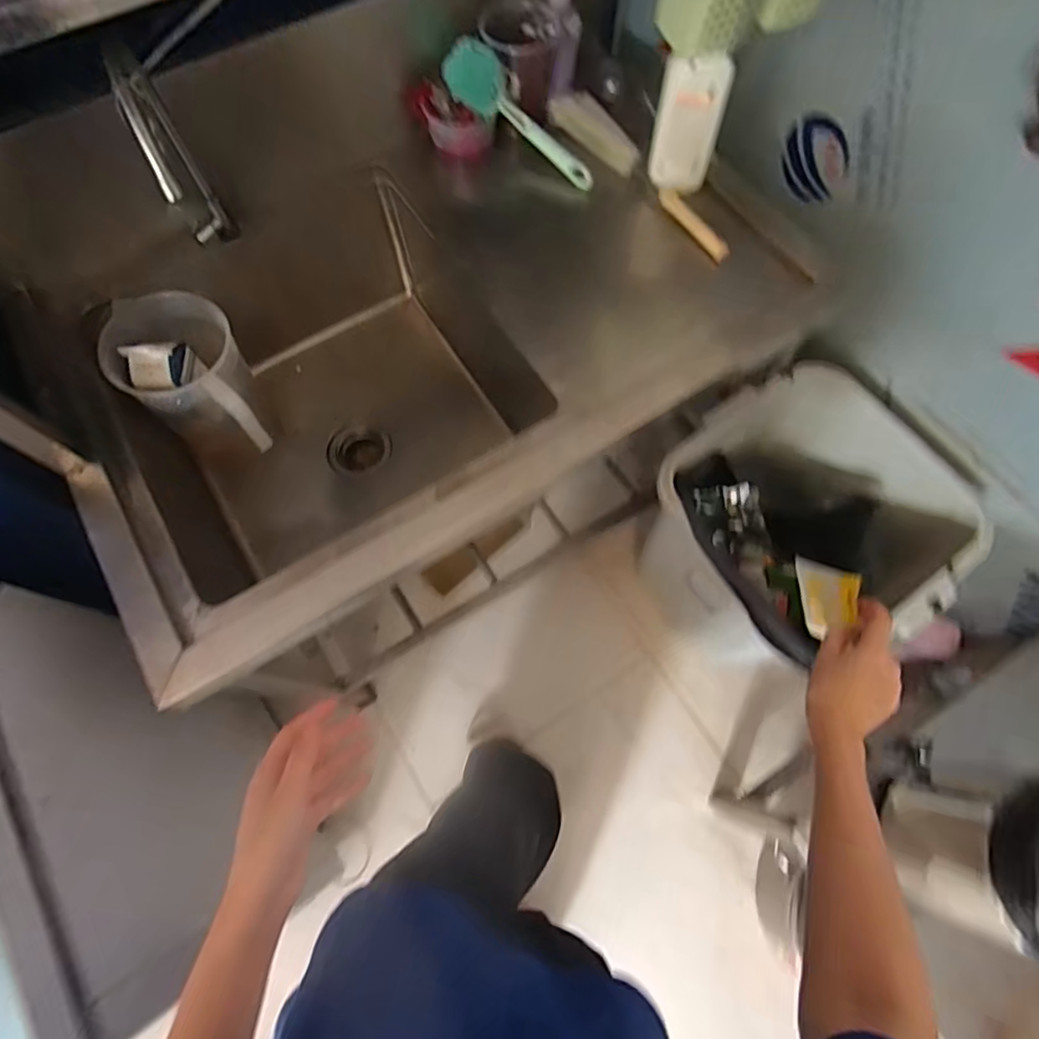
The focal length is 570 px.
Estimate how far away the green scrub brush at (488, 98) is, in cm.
86.1
